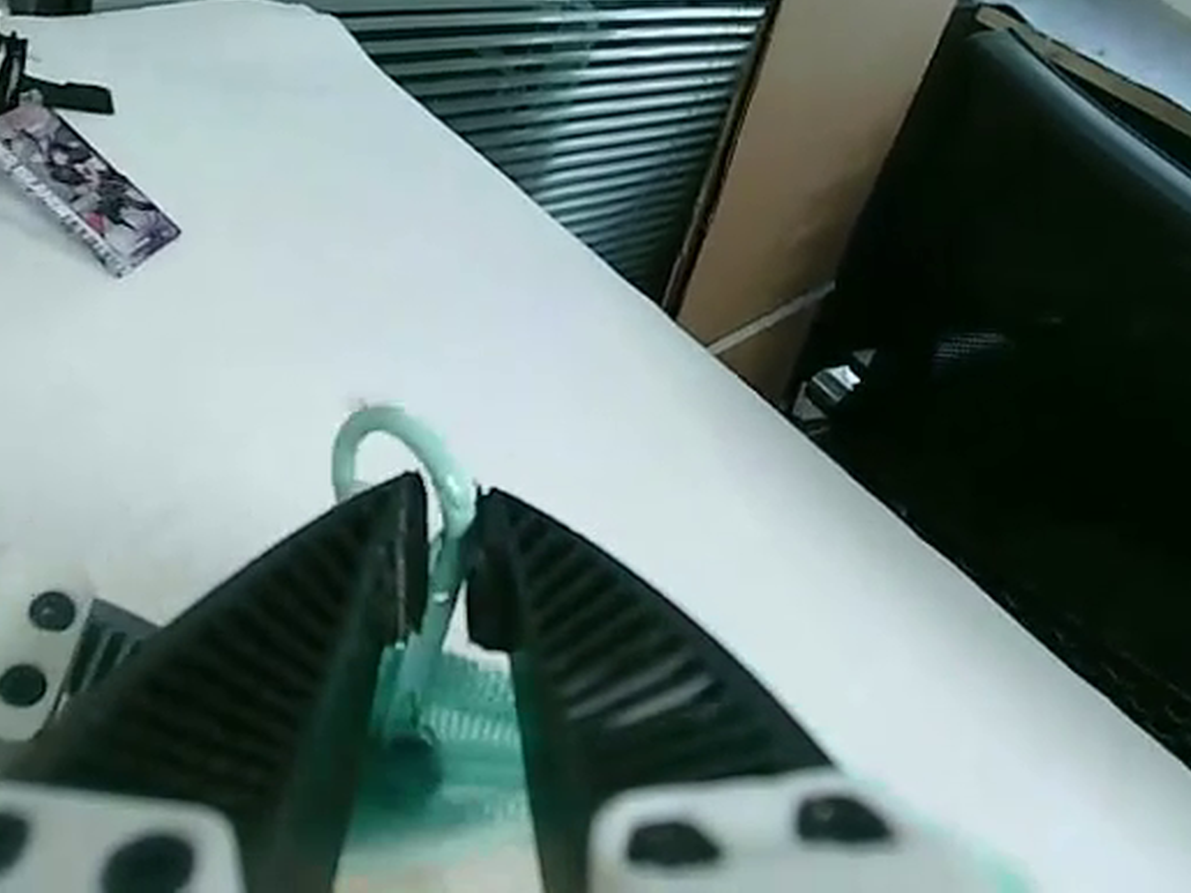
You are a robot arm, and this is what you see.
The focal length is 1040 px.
Measured end to end, the patterned tag at (72, 181) is approximately 10.3 centimeters.
The distance between the camera and the patterned tag at (72, 181) comes out to 52.8 centimeters.
